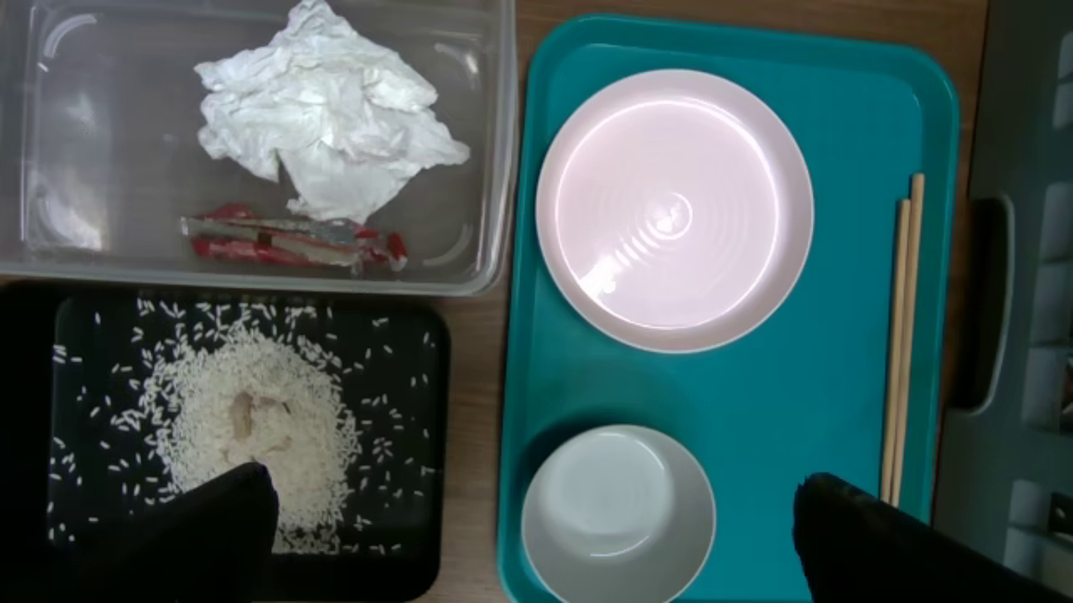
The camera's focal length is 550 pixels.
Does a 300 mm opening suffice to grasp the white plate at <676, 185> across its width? yes
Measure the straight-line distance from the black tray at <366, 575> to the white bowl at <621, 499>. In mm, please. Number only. 180
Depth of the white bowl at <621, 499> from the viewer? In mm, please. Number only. 376
